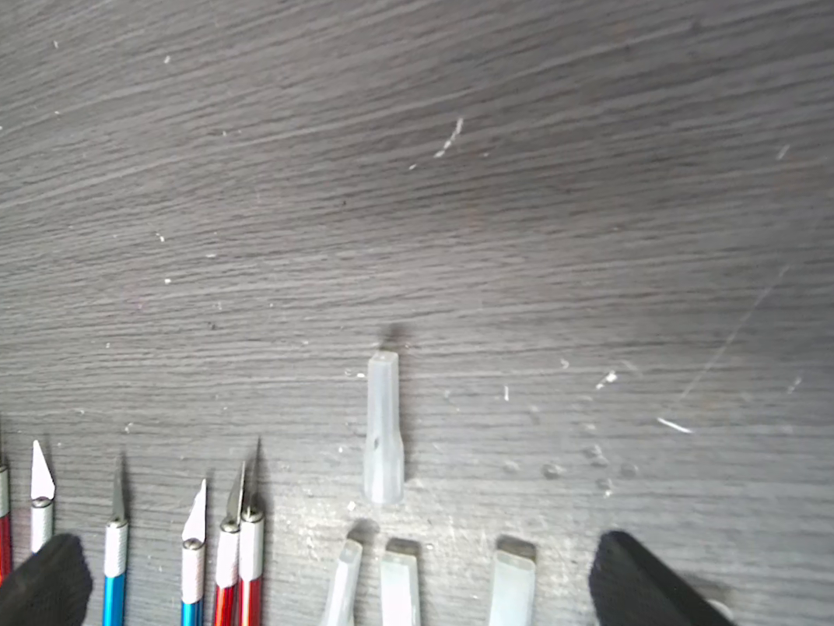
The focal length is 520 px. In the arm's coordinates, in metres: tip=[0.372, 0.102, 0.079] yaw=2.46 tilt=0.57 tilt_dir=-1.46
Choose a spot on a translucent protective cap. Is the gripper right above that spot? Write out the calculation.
Translucent protective cap: at (383, 409)
Where the gripper would land: (449, 425)
Gap right in the picture ≈ -0.016 m
Gap up in the picture ≈ 0.006 m
Picture right, in the arm's axes = (cos(yaw), sin(yaw)) = (cos(2.46), sin(2.46)) = (-0.777, 0.630)
Picture up, in the arm's axes = (-sin(yaw), cos(yaw)) = (-0.630, -0.777)
Move = gap right × picture right + gap up × picture up = -0.016 × (-0.777, 0.630) + 0.006 × (-0.630, -0.777) = (0.009, -0.015) m
Target = tip + move = (0.372, 0.102) + (0.009, -0.015) = (0.381, 0.087) m
Length of the move = √(0.009² + (-0.015)²) = 0.017 m
Lined up (within 0.02 m)? 0.017 < 0.02, so yes
